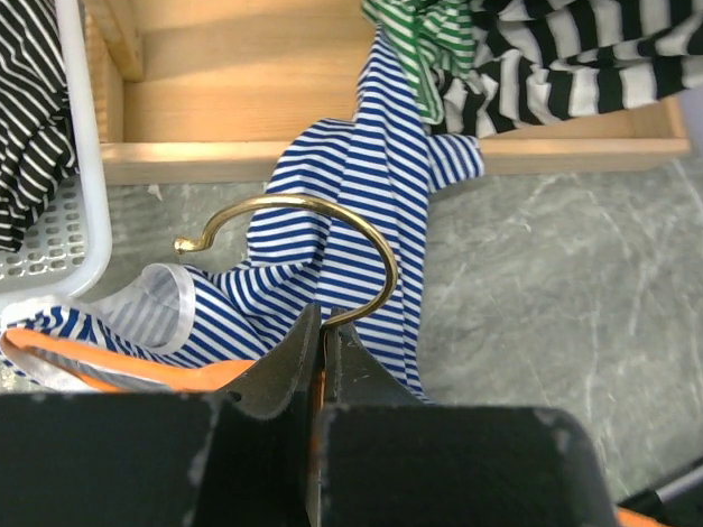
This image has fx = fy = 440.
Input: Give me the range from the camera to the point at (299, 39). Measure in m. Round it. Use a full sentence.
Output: The point at (299, 39) lies at roughly 0.44 m from the camera.
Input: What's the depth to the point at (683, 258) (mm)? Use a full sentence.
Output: Along the camera's viewing axis, the point at (683, 258) is 491 mm out.
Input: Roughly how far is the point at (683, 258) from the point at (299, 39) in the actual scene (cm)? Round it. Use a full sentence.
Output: Taking depth into account, the point at (683, 258) and the point at (299, 39) are 48 cm apart.
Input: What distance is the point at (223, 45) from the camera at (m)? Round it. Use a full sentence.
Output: The camera sees the point at (223, 45) at a depth of 0.42 m.
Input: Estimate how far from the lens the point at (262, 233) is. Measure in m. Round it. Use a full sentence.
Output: Looking through the camera, the point at (262, 233) is about 0.36 m away.
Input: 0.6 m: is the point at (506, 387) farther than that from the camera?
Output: no
